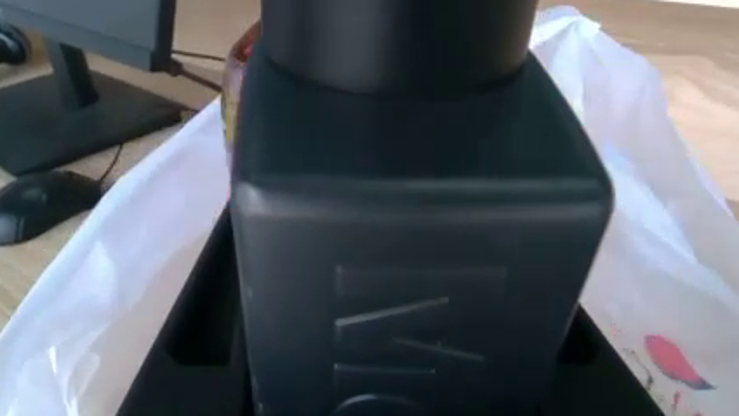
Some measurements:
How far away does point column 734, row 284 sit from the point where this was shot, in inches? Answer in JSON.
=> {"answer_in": 8.5}
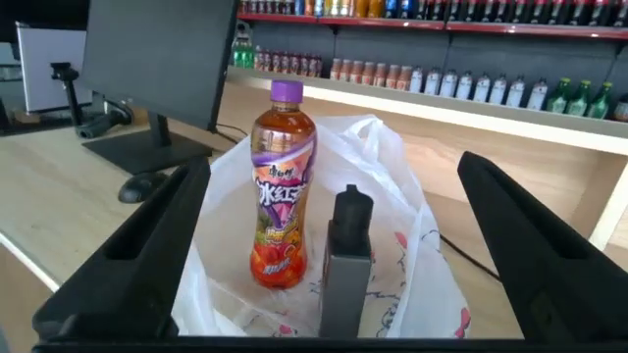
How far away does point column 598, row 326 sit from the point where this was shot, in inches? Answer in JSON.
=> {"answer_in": 2.4}
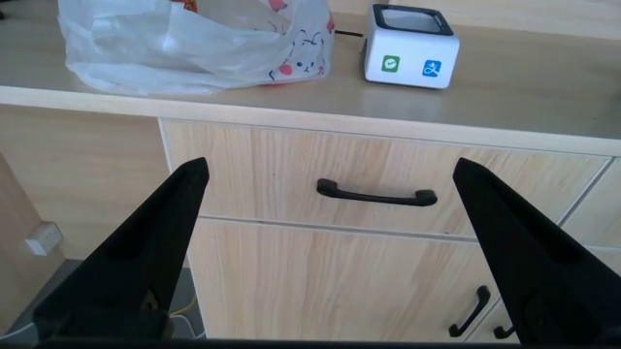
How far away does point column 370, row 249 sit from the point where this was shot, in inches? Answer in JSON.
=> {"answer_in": 16.6}
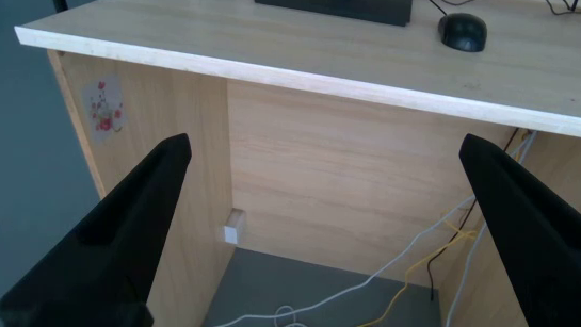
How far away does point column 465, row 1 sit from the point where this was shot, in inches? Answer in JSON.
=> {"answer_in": 21.9}
